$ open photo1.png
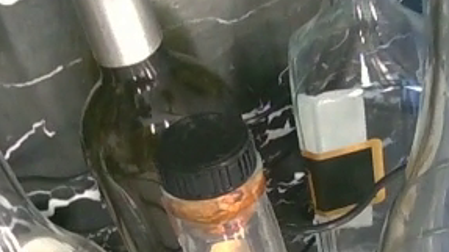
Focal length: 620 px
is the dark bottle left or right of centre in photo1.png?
left

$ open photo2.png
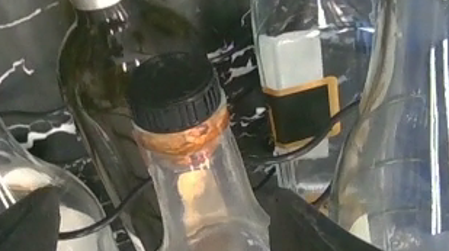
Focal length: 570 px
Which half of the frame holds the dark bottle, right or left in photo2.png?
left

